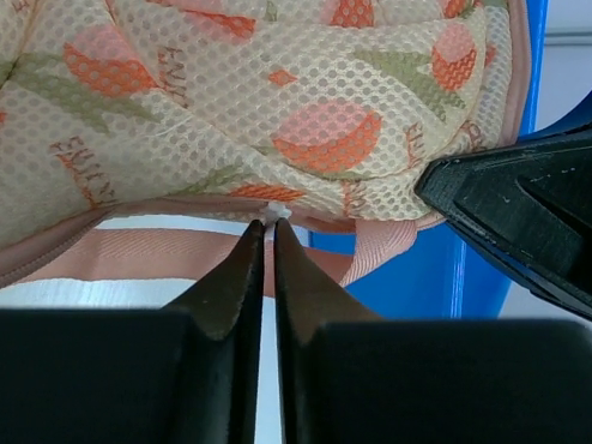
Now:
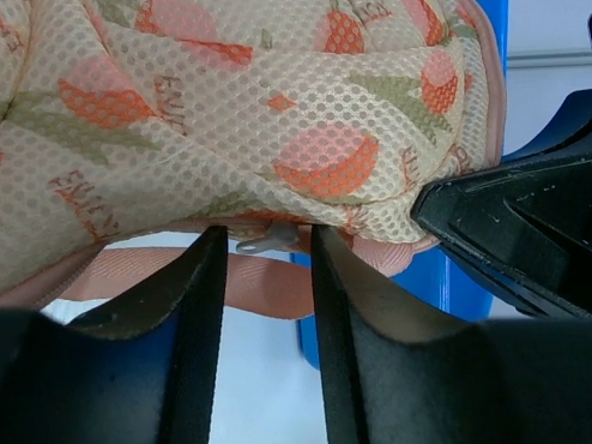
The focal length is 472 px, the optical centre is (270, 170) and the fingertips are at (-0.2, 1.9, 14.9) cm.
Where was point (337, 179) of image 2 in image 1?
[336, 155]
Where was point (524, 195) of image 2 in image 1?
[539, 176]
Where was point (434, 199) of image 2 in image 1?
[440, 176]
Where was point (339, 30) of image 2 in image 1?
[349, 1]
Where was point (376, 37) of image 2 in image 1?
[388, 9]
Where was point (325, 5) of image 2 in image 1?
out of view
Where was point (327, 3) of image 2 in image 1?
out of view
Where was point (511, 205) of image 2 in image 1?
[523, 186]
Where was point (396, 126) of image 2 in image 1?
[401, 103]
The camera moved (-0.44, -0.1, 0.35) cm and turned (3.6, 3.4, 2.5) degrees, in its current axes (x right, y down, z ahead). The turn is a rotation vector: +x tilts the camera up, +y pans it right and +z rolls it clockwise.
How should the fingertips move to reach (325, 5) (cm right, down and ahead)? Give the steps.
Match in image 1: out of view, so can't triangulate
Estimated depth ≈ 13.9 cm
Right of the camera = (x - centre x) × depth / focal length = (325 - 270) × 13.9 / 472 = 1.6 cm
Down from the camera = (y - centre y) × depth / focal length = (5 - 170) × 13.9 / 472 = -4.9 cm
From the fingertips = (right, down, depth) - fingertips = (1.6, -4.9, 13.9) - (-0.2, 1.9, 14.9) = (1.8, -6.8, -1.0) cm
Would closing now pinch that exact spot? no
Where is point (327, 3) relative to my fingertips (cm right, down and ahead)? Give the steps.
Match in image 1: out of view, so can't triangulate
Estimated depth ≈ 14.0 cm
Right of the camera = (x - centre x) × depth / focal length = (327 - 270) × 14.0 / 472 = 1.7 cm
Down from the camera = (y - centre y) × depth / focal length = (3 - 170) × 14.0 / 472 = -5.0 cm
From the fingertips = (right, down, depth) - fingertips = (1.7, -5.0, 14.0) - (-0.2, 1.9, 14.9) = (1.9, -6.9, -0.9) cm
Would closing now pinch that exact spot? no
